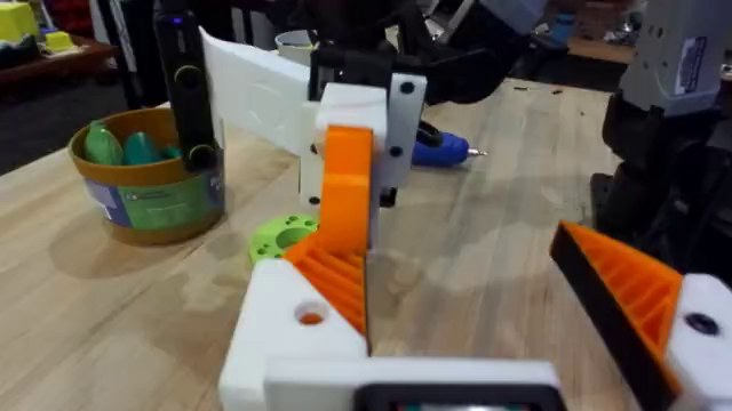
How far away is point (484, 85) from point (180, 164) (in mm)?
272

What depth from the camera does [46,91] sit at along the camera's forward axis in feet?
10.41

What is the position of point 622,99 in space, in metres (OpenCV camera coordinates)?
(0.255, -0.108, 0.408)

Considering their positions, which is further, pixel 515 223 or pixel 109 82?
pixel 109 82

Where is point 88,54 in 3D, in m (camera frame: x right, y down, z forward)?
(-0.879, -0.499, 1.334)

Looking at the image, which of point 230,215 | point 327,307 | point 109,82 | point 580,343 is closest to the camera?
point 327,307

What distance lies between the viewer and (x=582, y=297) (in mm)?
172

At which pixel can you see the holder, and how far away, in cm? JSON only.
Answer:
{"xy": [172, 208], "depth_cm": 40.1}

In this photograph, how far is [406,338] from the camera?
13.56 inches

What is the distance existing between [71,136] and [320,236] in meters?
3.02

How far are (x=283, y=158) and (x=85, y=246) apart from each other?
0.26m

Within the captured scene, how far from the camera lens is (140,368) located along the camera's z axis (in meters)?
0.32

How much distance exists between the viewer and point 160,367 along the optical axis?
31.6cm

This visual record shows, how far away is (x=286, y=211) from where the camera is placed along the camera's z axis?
48.4 centimetres

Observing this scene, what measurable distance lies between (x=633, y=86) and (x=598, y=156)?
25.0cm

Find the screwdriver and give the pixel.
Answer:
[445, 146]

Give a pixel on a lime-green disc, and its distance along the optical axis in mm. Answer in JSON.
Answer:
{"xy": [278, 238], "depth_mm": 418}

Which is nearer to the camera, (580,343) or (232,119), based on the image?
(232,119)

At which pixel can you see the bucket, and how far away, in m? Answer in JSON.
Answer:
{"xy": [150, 187], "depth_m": 0.379}

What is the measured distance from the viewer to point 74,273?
393 millimetres

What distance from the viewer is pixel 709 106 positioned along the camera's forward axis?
36.7 centimetres
